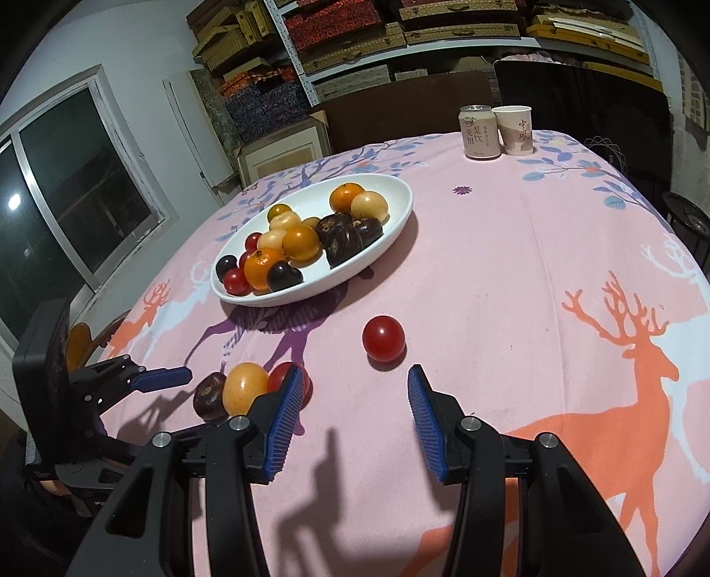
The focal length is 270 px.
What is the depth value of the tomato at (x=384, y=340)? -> 17.3 cm
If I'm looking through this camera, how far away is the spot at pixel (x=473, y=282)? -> 20.7 cm
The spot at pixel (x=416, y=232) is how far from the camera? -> 28.1 cm
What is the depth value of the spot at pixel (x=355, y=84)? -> 104.7 cm
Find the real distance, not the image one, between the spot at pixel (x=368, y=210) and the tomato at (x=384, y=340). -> 16.4 cm
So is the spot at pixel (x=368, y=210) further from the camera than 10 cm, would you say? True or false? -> true
